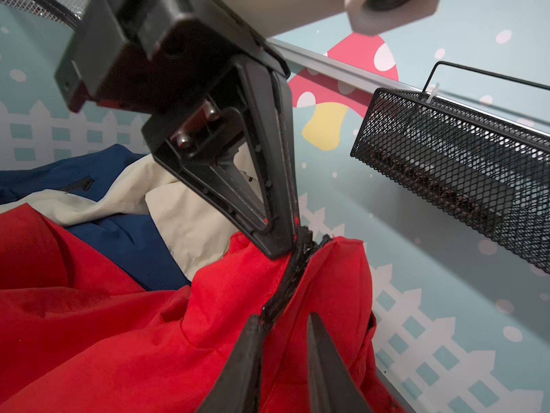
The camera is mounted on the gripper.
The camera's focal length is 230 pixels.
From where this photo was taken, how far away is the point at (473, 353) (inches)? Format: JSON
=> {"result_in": 14.9}
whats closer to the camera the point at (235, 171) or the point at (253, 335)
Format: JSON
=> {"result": "point at (253, 335)"}
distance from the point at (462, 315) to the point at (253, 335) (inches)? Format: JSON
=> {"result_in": 18.2}
